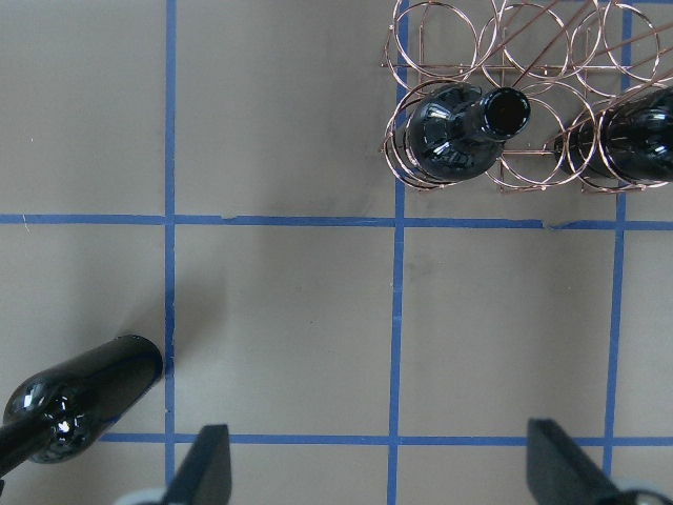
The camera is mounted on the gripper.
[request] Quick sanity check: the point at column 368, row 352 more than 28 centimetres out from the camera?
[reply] yes
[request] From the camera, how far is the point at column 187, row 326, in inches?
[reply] The camera is 20.7 inches from the point at column 187, row 326.
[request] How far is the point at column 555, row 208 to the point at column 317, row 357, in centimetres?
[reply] They're about 30.1 centimetres apart.
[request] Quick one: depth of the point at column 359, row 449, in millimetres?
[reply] The depth is 535 millimetres.
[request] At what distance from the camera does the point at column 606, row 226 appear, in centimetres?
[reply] It's about 52.3 centimetres away.
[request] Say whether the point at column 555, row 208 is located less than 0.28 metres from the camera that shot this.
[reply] no
